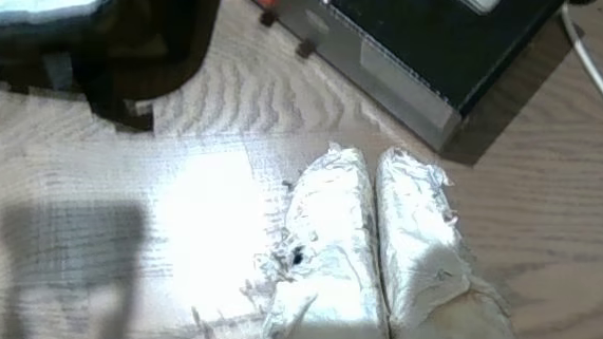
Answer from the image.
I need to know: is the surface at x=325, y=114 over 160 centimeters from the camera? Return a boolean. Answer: False
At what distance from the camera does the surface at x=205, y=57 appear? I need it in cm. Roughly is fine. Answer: 68
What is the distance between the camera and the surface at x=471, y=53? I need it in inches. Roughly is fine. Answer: 20
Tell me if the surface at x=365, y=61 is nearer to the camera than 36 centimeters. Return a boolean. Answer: False
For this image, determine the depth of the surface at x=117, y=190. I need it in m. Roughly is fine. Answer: 0.66
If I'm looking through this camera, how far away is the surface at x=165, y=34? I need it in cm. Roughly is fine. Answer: 63
